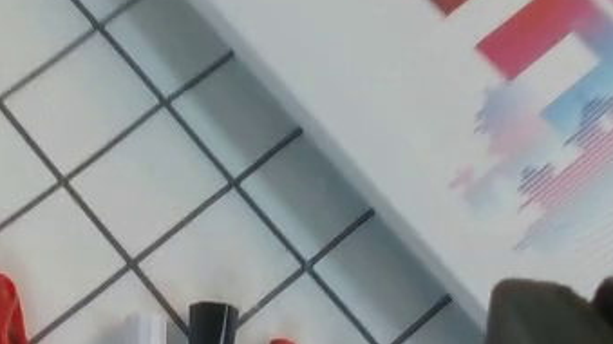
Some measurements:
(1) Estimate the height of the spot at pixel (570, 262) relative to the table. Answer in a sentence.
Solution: Measured up from the table, the spot at pixel (570, 262) is at 3.0 cm.
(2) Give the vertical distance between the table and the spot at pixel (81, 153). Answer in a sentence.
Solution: Relative to the table, the height of the spot at pixel (81, 153) is 0.0 cm.
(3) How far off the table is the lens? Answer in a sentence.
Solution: The lens's height over the table is 37.4 cm.
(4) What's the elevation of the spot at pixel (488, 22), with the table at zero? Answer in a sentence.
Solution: Measured up from the table, the spot at pixel (488, 22) is at 3.0 cm.
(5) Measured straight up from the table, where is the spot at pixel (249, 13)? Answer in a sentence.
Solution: Measured up from the table, the spot at pixel (249, 13) is at 2.9 cm.
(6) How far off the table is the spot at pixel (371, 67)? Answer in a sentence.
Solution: Measured up from the table, the spot at pixel (371, 67) is at 2.9 cm.
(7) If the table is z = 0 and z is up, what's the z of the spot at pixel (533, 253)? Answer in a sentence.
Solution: Relative to the table, the height of the spot at pixel (533, 253) is 2.9 cm.
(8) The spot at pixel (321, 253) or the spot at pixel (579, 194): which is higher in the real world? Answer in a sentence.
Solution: The one that's higher is the spot at pixel (579, 194).
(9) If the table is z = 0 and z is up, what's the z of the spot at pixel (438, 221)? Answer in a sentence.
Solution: Measured up from the table, the spot at pixel (438, 221) is at 2.9 cm.
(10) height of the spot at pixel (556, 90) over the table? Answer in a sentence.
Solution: Relative to the table, the height of the spot at pixel (556, 90) is 3.0 cm.
